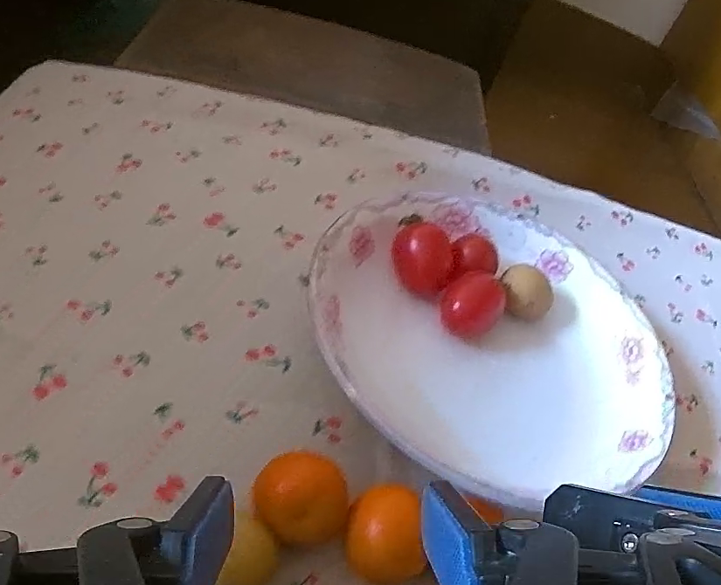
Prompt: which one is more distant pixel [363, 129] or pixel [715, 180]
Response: Pixel [715, 180] is further away.

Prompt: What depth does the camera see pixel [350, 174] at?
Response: I'd say 38.7 cm.

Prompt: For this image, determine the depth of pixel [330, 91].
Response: The camera is 45.2 cm from pixel [330, 91].

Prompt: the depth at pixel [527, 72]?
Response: The camera is 122.6 cm from pixel [527, 72].

